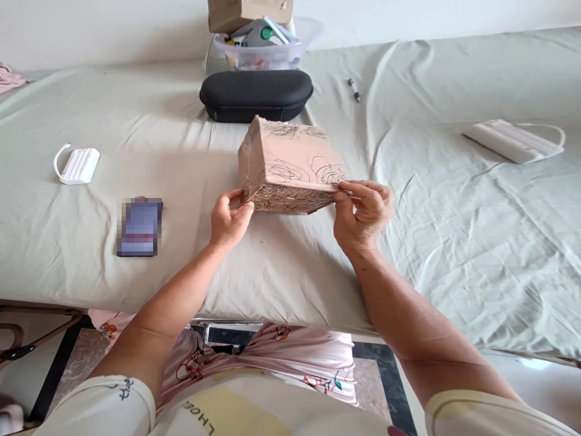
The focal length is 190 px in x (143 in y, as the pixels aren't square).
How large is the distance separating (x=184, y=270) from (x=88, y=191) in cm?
38.7

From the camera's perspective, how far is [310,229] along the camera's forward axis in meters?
0.419

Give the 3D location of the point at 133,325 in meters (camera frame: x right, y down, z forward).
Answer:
(-0.214, 0.206, 0.211)

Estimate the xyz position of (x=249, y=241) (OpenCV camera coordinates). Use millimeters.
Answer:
(-78, 60, 374)

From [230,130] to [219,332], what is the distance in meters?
0.943

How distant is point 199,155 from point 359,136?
0.409 metres

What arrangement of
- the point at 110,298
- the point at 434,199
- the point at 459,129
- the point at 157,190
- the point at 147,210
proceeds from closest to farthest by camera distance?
1. the point at 110,298
2. the point at 147,210
3. the point at 157,190
4. the point at 434,199
5. the point at 459,129

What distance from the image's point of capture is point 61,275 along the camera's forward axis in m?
0.240

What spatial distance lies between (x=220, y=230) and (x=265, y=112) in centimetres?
43.7

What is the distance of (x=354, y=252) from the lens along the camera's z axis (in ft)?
1.118

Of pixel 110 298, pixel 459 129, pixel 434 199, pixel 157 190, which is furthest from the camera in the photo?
pixel 459 129

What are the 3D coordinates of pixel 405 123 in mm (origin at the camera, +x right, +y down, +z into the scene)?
(266, -316, 631)

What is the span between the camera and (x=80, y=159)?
34.3 centimetres

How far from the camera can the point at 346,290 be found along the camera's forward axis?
0.372 meters

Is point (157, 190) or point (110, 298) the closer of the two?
point (110, 298)

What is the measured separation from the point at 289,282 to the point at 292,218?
162 mm

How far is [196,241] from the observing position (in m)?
0.344

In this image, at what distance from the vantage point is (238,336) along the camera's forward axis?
69.2 centimetres

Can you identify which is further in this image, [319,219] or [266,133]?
[319,219]

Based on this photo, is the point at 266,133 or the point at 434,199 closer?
the point at 266,133

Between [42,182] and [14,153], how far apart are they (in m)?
0.222

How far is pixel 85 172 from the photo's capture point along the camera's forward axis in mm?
340

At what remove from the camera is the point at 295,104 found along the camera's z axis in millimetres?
522
